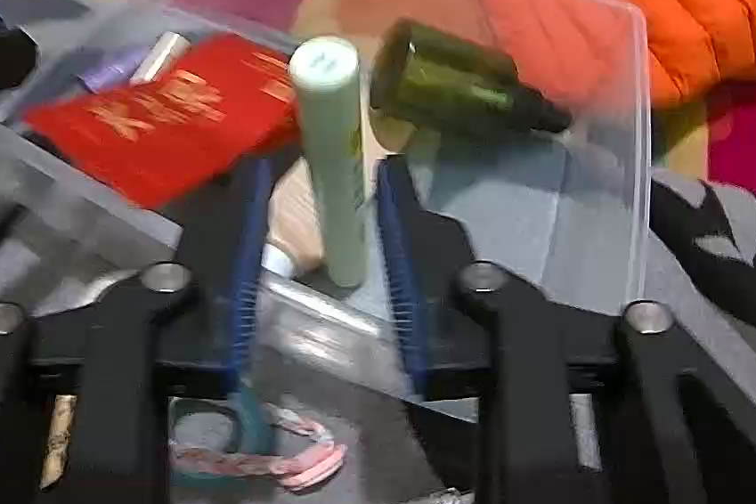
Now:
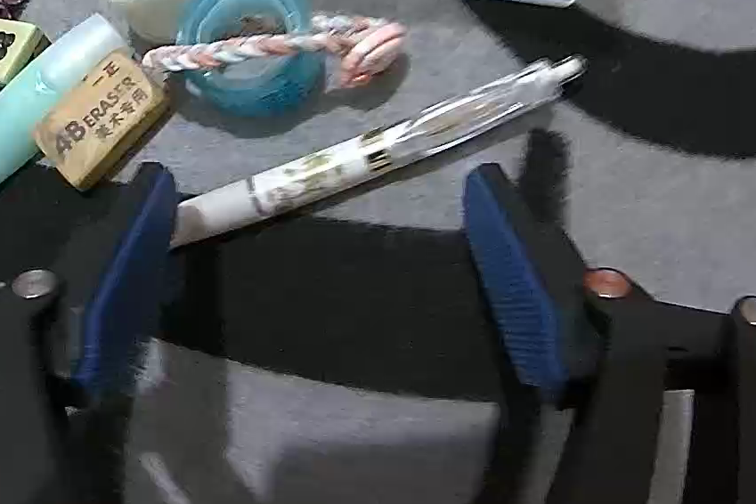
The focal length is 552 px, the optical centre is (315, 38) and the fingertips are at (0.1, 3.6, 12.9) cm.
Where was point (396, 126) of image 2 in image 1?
out of view
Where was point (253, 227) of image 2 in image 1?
out of view
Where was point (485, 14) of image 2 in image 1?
[420, 428]
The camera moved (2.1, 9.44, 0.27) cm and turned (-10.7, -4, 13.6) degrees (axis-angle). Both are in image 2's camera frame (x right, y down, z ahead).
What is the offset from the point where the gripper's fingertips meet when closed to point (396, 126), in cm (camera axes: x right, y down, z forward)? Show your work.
Same point in image 1: out of view, so can't triangulate
Estimated depth ≈ 13.3 cm
Right of the camera = (x - centre x) * depth / focal length = (396 - 315) * 13.3 / 552 = 2.0 cm
Down from the camera = (y - centre y) * depth / focal length = (126 - 38) * 13.3 / 552 = 2.1 cm
From the fingertips = (right, down, depth) - fingertips = (2.0, 2.1, 13.3) - (0.1, 3.6, 12.9) = (1.9, -1.5, 0.4) cm
Would closing now pinch that exact spot? maybe
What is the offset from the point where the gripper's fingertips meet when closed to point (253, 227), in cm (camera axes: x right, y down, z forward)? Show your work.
Same point in image 1: out of view, so can't triangulate
Estimated depth ≈ 13.5 cm
Right of the camera ≈ -1.6 cm
Down from the camera ≈ 4.9 cm
From the fingertips = (right, down, depth) - fingertips = (-1.6, 4.9, 13.5) - (0.1, 3.6, 12.9) = (-1.7, 1.3, 0.6) cm
Would closing now pinch that exact spot? maybe
